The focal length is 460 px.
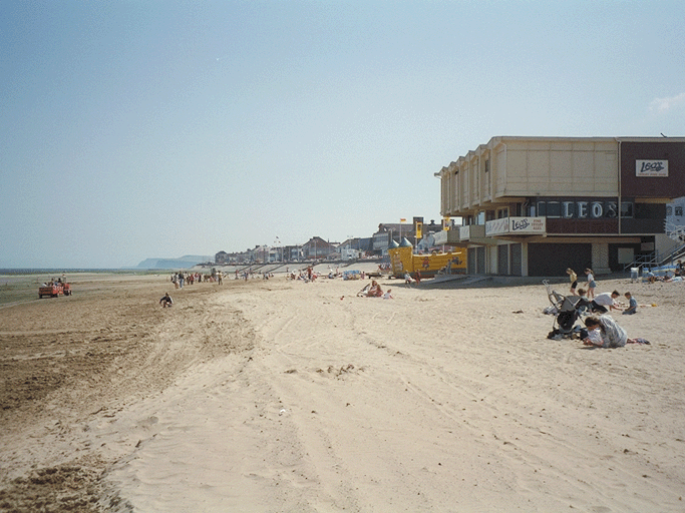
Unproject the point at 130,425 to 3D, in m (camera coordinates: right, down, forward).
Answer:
(-2.95, 2.36, 6.41)

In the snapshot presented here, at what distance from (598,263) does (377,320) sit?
79.1ft

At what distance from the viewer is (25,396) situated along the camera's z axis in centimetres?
837

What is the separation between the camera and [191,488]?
445 centimetres

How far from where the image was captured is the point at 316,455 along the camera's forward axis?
16.4 feet

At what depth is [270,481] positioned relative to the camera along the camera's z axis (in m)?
4.50

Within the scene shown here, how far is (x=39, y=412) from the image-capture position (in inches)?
294

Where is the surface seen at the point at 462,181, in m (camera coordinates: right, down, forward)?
(11.15, -6.92, 43.13)

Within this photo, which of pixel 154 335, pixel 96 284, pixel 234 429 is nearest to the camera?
pixel 234 429

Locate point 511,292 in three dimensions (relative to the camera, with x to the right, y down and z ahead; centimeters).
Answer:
(913, 193, 2511)

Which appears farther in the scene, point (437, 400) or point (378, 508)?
point (437, 400)

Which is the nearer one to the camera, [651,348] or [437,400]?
[437,400]

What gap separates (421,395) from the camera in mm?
7055

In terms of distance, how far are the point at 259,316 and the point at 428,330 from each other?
7.43 meters

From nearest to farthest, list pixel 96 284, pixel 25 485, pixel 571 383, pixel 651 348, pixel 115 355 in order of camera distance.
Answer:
pixel 25 485, pixel 571 383, pixel 651 348, pixel 115 355, pixel 96 284

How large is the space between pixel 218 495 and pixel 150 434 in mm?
2137

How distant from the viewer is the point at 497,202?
35.8 metres

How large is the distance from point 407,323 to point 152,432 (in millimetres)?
9968

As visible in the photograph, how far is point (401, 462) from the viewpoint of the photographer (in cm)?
481

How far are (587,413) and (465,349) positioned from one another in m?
4.32

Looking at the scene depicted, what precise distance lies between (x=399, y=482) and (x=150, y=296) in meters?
35.2

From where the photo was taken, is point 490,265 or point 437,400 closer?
point 437,400

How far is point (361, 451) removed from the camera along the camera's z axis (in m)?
5.09
